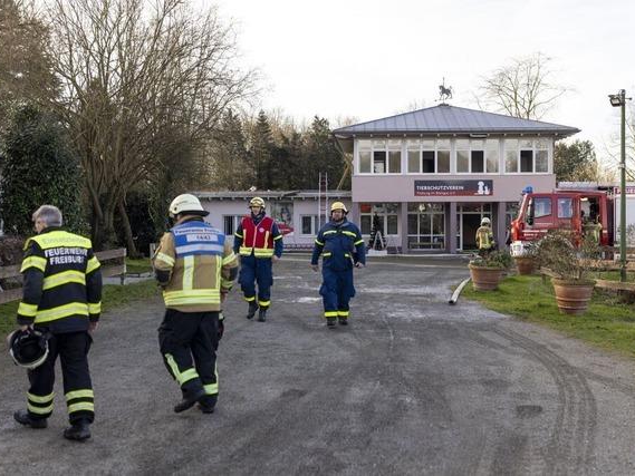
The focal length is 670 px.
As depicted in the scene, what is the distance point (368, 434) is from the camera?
16.1 feet

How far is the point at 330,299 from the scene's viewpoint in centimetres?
990

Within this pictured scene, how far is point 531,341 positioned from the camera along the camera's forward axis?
9089 millimetres

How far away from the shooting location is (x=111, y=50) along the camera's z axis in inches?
817

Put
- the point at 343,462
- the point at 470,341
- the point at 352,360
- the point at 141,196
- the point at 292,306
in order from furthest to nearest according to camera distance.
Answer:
the point at 141,196 > the point at 292,306 > the point at 470,341 > the point at 352,360 > the point at 343,462

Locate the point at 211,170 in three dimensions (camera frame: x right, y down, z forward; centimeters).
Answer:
(-446, -287, 2831)

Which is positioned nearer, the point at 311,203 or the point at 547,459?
the point at 547,459

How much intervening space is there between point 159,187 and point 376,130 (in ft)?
44.4

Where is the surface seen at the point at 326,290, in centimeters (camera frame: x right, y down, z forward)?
(13, 77, 991)

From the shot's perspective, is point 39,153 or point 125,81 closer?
point 39,153

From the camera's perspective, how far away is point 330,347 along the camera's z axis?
8413 millimetres

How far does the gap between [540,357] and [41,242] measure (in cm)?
578

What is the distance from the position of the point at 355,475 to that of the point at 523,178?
110 feet

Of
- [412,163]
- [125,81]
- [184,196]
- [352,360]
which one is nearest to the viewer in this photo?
[184,196]

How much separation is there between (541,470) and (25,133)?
44.5 feet

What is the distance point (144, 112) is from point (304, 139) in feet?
144

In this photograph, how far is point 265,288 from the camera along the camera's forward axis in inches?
418

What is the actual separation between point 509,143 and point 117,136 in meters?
22.2

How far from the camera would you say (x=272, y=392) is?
6135 mm

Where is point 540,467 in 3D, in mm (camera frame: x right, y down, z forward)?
(1429, 1472, 4275)

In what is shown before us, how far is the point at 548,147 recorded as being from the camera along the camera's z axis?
1408 inches

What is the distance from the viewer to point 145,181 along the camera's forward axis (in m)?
27.3

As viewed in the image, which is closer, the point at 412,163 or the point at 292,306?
the point at 292,306
